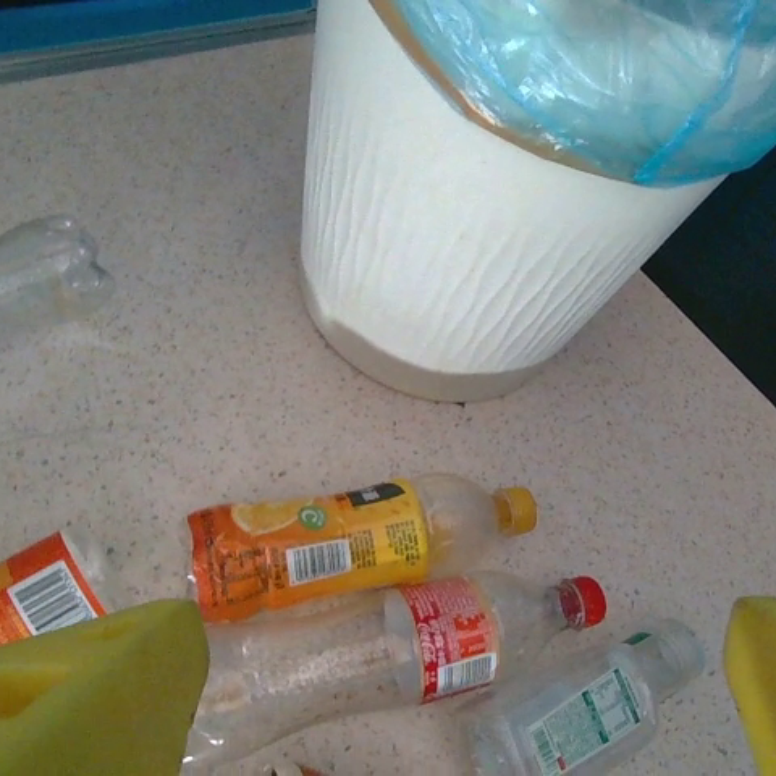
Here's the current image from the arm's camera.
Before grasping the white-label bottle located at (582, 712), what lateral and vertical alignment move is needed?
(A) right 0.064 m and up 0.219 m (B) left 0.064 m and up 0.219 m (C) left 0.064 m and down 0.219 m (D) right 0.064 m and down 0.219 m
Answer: D
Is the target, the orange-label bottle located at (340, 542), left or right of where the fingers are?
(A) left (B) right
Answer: A
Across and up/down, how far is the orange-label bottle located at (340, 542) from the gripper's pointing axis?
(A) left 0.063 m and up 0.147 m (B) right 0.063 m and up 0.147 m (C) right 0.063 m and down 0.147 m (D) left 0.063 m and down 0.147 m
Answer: D
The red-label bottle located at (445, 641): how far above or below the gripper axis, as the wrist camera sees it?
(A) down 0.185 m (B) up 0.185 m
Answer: A
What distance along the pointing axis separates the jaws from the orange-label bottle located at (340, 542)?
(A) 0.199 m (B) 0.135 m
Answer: A
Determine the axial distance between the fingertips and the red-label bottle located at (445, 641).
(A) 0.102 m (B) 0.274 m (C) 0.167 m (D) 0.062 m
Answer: C
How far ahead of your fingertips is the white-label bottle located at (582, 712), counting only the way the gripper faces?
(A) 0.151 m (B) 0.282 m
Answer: A
